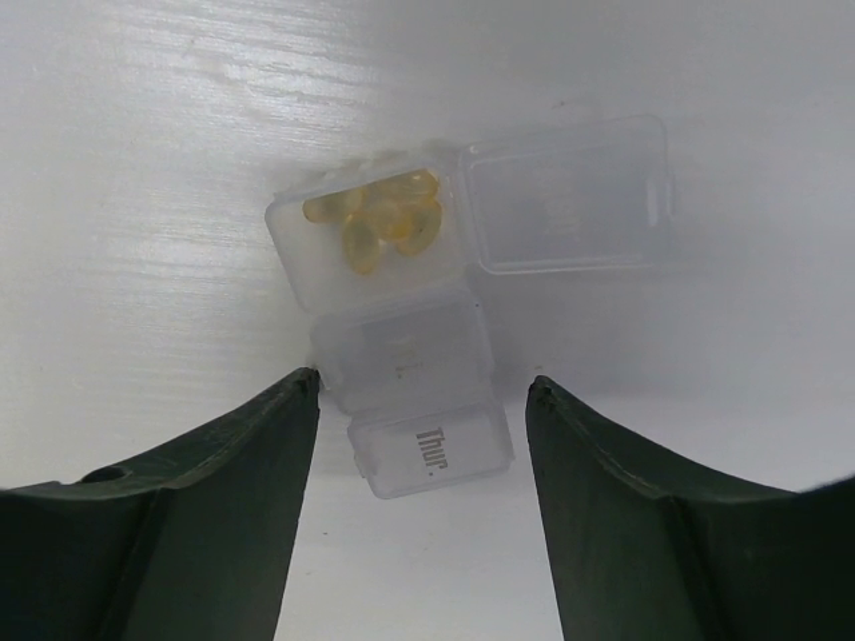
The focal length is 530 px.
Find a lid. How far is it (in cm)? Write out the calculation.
Position in the image: (568, 199)
Endpoints: (471, 215), (668, 186)
Apparent size = √((668 - 471)² + (215 - 186)²) = 199 px
Physical size ≈ 5.0 cm
Distance from the camera = focal length · physical size / apparent size = 530 · 5.0 / 199 = 13.3 cm
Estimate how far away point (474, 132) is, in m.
0.12
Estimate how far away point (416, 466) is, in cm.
14.2
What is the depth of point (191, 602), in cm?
7.6
